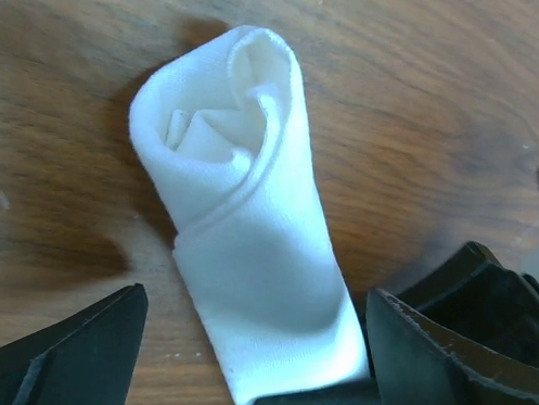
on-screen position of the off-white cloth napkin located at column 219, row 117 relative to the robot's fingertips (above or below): above
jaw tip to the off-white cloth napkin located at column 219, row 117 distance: 6.2 cm
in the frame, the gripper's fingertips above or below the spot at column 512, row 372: above
